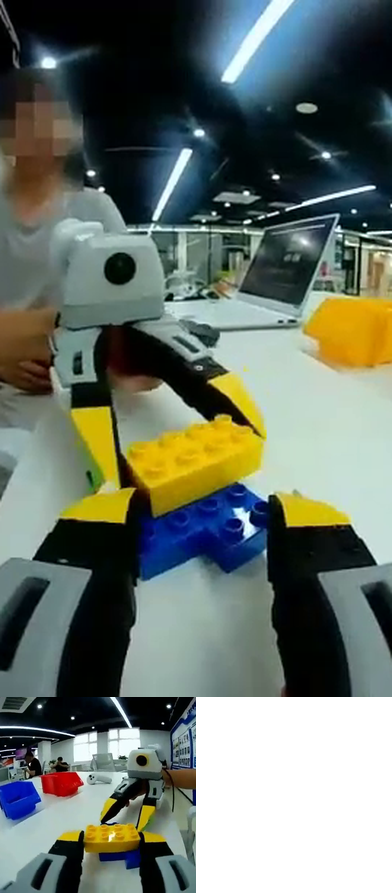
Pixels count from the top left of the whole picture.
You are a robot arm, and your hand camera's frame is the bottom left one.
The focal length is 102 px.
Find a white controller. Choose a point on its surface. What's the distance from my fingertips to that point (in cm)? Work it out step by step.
Where the fingertips would meet: at (106, 825), depth ≈ 12.4 cm
White controller: at (99, 778), depth ≈ 53.5 cm
Forward = object depth - fingertip depth = 53.5 - 12.4 = 41.1 cm
Right of the fingertips ≈ -4.0 cm
Down from the fingertips ≈ -9.1 cm
Total distance = √(forward² + right² + down²) = √(41.1² + (-4.0)² + (-9.1)²) = 42.3 cm
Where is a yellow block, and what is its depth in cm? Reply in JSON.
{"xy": [111, 837], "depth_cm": 10.2}
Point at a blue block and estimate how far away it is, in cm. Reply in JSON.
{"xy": [119, 857], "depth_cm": 10.2}
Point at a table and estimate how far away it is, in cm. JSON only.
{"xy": [67, 816], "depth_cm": 21.7}
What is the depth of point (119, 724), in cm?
414.2
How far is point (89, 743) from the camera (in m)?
5.14
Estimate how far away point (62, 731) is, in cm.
420.4
